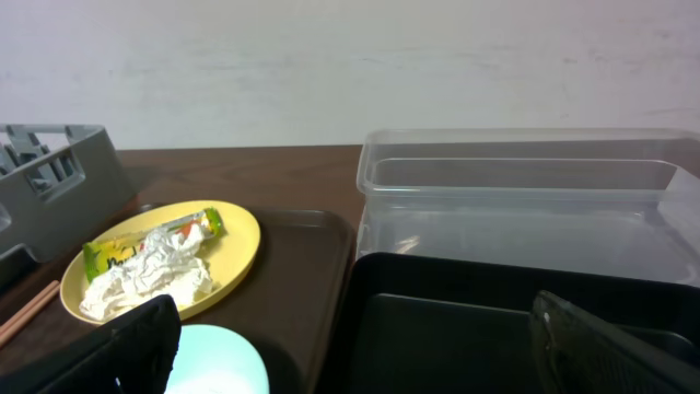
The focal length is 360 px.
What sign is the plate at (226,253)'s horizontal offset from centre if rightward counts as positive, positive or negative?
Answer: negative
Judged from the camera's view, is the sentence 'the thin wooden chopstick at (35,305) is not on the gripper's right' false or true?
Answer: true
